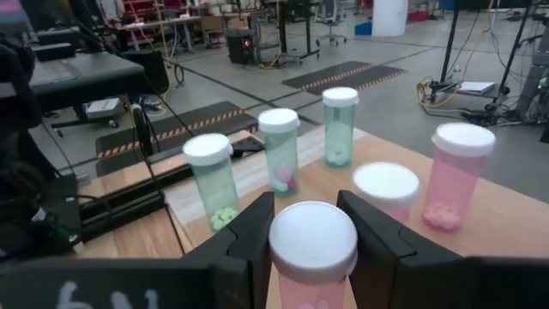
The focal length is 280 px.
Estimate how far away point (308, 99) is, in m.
3.05
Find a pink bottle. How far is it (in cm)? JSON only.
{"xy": [464, 141], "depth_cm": 14.0}
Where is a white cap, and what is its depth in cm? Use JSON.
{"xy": [313, 239], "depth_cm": 7.8}
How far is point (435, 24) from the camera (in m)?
5.20
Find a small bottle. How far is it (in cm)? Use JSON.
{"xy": [279, 120], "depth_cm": 18.2}
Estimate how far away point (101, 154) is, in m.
2.34
